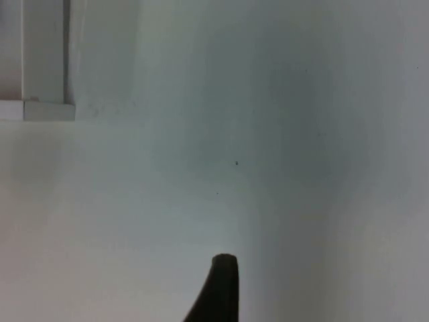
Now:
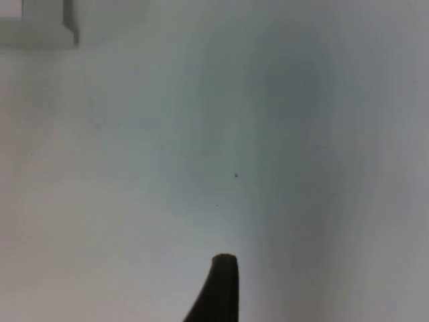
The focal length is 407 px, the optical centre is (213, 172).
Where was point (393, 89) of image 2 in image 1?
[396, 76]
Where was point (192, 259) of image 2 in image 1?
[191, 247]
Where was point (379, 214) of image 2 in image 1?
[380, 202]
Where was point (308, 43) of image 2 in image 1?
[310, 29]
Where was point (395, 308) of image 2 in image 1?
[395, 296]
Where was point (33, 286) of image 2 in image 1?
[32, 274]
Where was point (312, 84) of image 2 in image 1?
[313, 71]
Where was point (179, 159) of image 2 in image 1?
[179, 146]
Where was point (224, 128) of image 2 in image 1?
[225, 115]
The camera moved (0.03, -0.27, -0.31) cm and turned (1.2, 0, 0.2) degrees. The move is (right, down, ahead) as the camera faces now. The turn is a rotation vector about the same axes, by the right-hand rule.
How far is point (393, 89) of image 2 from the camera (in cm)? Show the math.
In image 1: (396, 76)
Lens distortion: small
Corrected for the turn = (396, 76) rotated by (-1.2, 0, -0.2) degrees = (395, 84)
Shift in y = 84 − 89 = -5 px, too small to triangulate
Depth ≈ 31.2 cm
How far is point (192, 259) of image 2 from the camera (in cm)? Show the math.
In image 1: (191, 247)
Lens distortion: small
Corrected for the turn = (191, 247) rotated by (-1.2, 0, -0.2) degrees = (191, 256)
Shift in y = 256 − 259 = -3 px, too small to triangulate
Depth ≈ 31.6 cm
